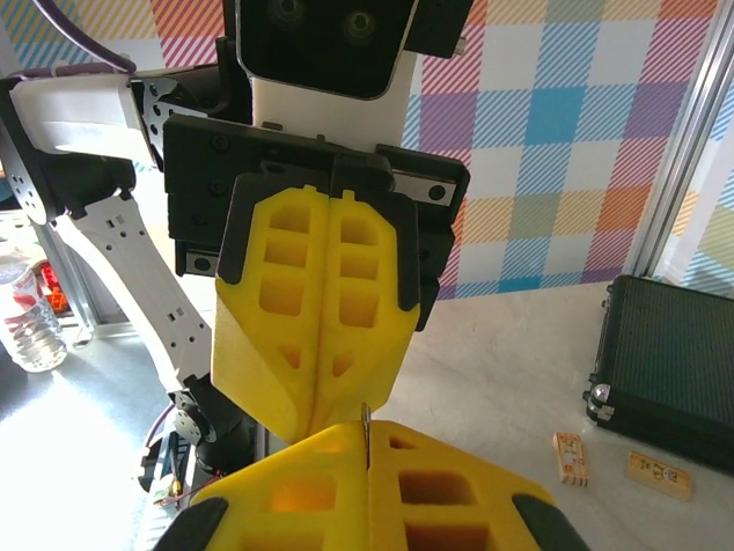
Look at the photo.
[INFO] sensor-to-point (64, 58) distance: 57.1 cm
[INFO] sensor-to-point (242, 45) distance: 12.8 cm
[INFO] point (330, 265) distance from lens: 11.5 cm
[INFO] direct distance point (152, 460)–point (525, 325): 57.4 cm
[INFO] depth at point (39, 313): 63.5 cm
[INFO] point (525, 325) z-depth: 74.4 cm
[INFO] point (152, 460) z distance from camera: 54.5 cm
